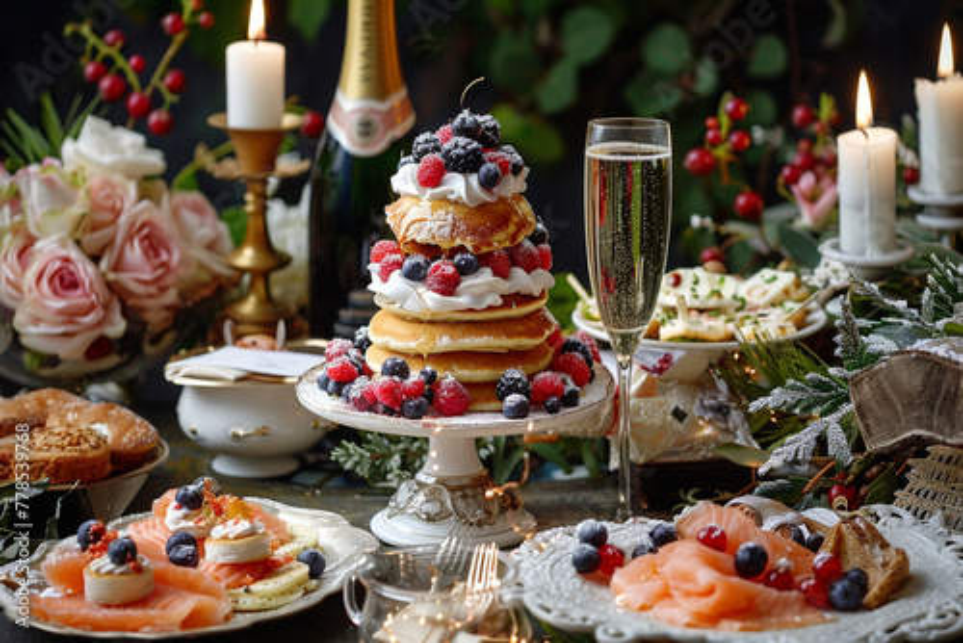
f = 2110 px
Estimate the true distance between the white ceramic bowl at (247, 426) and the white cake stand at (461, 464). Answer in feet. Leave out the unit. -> 0.5
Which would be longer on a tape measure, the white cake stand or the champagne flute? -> champagne flute
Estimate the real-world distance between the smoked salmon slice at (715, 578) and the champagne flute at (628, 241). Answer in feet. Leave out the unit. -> 0.7
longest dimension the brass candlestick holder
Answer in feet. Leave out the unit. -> 0.5
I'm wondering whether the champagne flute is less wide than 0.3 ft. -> Yep
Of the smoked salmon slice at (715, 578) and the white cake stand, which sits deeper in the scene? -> white cake stand
